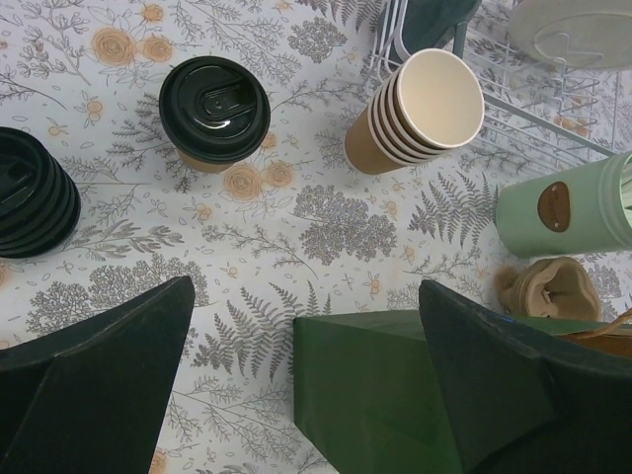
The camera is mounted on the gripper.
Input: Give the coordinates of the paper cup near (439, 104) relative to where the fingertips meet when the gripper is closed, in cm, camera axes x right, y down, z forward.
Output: (11.3, -13.4, 17.9)
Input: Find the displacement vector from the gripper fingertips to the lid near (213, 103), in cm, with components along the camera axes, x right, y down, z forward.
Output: (-7.3, -12.6, 15.4)
